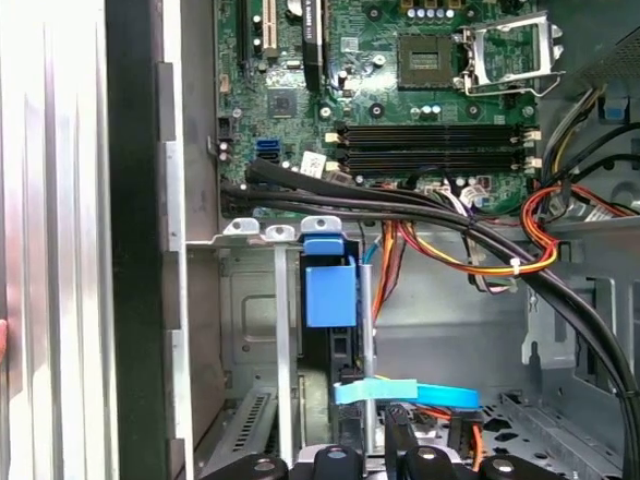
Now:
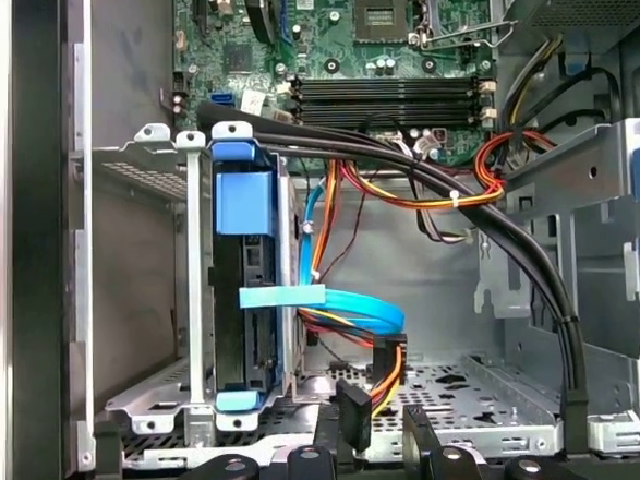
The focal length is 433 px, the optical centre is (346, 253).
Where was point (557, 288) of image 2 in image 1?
[621, 365]
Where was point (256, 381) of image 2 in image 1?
hidden
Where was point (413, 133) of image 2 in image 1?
[459, 182]
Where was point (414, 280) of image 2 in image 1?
[455, 322]
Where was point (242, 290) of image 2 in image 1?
[338, 387]
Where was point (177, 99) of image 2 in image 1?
[223, 146]
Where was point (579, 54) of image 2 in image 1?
[618, 98]
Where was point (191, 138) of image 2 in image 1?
[280, 231]
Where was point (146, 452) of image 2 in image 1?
out of view
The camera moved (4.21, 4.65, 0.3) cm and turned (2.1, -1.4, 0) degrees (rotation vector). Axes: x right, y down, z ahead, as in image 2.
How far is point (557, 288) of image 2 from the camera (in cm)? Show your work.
Same point in image 1: (621, 365)
Lens distortion: small
Corrected for the turn = (621, 365) rotated by (-2.1, 1.4, 0) degrees = (639, 384)
Disparity in y = 384 - 288 = 96 px
Pixels from centre = 384 - 253 = 131 px
Depth = (focal length * move down - pixels from centre * move ahead) / disparity = (433 * 4.65 - 131 * 0.3) / 96 = (2013.45 - 39.3) / 96 = 1974.15 / 96 = 20.6 cm
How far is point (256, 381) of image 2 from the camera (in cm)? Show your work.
Same point in image 1: hidden, so can't triangulate
Depth by eye ~ 18.7 cm
